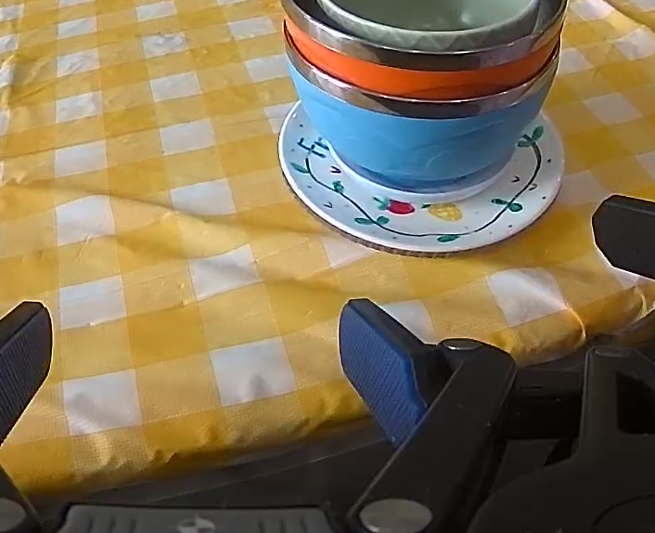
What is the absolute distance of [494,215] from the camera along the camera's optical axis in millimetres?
316

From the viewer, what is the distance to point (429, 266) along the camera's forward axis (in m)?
0.312

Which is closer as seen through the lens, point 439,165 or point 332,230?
point 439,165

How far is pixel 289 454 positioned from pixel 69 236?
0.519 feet

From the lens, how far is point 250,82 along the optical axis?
41.9 cm

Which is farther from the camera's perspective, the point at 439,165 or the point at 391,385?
the point at 439,165

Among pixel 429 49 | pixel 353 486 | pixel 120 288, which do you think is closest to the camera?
pixel 429 49

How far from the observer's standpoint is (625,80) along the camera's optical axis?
1.351 ft

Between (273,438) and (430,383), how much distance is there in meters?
0.168

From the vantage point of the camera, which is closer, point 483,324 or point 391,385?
point 391,385

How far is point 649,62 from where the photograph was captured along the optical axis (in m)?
0.426

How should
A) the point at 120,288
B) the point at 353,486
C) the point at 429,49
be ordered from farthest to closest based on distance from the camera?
the point at 120,288 → the point at 353,486 → the point at 429,49

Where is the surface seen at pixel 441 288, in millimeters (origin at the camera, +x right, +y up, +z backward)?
(51, -10, -305)

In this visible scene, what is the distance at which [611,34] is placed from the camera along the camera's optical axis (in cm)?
45.0

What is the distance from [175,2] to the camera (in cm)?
49.4

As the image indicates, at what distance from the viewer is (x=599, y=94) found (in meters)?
0.402

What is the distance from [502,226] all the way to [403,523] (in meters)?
0.257

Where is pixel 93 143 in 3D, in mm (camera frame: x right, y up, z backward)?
(-135, 70, -381)

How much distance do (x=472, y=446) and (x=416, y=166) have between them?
8.43 inches

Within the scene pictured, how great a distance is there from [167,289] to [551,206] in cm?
19.1

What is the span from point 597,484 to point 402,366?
47mm

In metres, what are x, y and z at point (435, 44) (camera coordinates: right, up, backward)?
(0.041, 0.079, -0.242)

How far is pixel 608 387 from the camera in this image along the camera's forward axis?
0.089 meters
